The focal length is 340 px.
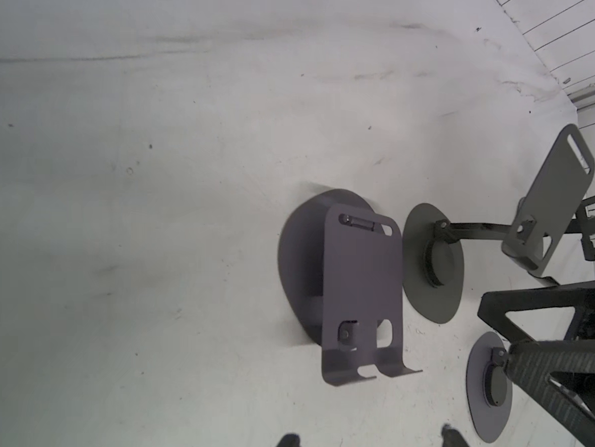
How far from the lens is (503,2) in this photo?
0.444 meters

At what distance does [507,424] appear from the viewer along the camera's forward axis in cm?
27.5

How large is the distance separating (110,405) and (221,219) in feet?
0.242

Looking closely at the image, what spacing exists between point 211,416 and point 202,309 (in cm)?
4.0

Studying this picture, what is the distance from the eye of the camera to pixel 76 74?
13.7cm

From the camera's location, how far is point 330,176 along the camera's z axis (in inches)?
7.80

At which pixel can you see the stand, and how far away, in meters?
[355,288], 0.169 meters

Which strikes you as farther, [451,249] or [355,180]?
[451,249]

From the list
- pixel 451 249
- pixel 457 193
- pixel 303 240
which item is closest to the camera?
pixel 303 240

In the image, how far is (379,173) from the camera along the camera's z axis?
0.734ft

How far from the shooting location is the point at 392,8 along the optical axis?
0.260m

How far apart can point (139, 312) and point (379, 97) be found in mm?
190

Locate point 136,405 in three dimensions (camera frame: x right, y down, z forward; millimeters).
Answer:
(-55, 61, 127)

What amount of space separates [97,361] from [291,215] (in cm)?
9.6

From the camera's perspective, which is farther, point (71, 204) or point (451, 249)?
point (451, 249)

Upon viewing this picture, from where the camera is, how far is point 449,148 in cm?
28.3

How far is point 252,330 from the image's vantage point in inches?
6.11

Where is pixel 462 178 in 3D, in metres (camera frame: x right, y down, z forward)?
(0.150, -0.038, 0.290)
